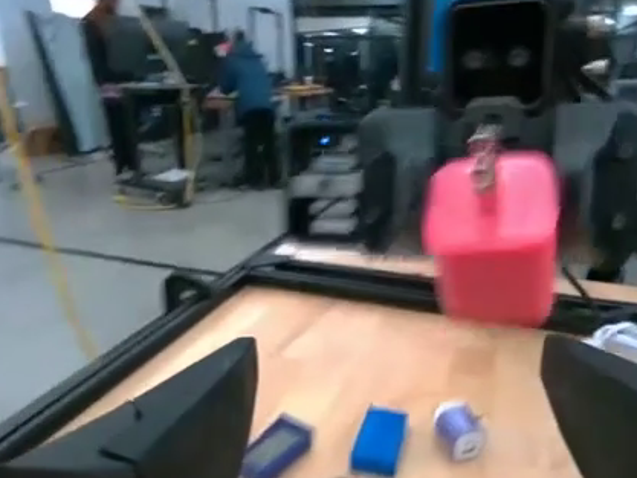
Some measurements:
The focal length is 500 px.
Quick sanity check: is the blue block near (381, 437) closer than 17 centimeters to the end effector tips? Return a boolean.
False

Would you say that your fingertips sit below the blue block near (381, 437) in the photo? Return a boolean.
False

